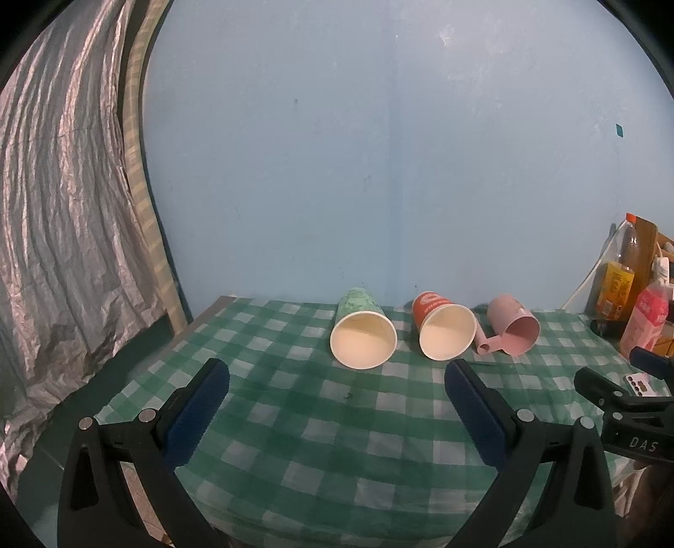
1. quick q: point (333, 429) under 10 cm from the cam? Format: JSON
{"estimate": false}
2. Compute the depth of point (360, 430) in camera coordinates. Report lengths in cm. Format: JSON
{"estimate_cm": 24.4}
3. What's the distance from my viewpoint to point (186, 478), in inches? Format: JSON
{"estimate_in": 6.7}
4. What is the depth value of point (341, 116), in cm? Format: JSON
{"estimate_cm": 36.7}
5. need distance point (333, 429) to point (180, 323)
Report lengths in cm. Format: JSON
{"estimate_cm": 44.2}
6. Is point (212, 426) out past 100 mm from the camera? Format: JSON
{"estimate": true}
